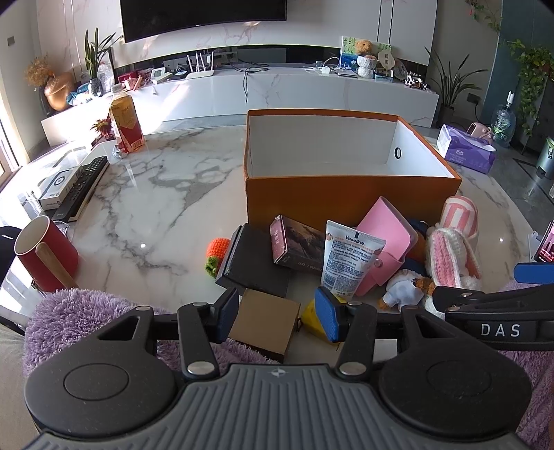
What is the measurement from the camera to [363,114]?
0.401 metres

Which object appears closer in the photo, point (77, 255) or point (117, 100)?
point (77, 255)

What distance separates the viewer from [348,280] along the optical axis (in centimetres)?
24.6

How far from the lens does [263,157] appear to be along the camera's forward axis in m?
0.451

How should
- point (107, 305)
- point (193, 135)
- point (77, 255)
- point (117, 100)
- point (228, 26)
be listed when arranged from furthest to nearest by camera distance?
1. point (228, 26)
2. point (193, 135)
3. point (117, 100)
4. point (77, 255)
5. point (107, 305)

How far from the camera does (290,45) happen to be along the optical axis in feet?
4.772

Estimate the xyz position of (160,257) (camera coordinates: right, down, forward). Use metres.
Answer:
(-0.157, 0.032, 0.322)

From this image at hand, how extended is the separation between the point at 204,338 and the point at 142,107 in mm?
1898

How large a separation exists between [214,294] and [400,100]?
1.782 m

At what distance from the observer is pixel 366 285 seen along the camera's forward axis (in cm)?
26.4

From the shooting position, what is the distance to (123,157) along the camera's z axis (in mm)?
511

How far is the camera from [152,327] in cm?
8.0

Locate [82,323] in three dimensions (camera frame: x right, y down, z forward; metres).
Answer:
(-0.126, 0.059, 0.125)

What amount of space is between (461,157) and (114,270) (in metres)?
0.733

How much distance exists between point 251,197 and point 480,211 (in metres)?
0.445

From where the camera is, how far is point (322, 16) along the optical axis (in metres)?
1.245

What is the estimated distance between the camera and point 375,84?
1.407 meters

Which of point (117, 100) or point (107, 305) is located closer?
point (107, 305)

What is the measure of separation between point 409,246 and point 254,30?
1.775 metres

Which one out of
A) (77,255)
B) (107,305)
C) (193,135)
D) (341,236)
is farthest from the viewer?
(193,135)

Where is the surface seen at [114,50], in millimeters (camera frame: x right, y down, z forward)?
(-1220, -1371, 1280)

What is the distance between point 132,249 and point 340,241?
0.285 m
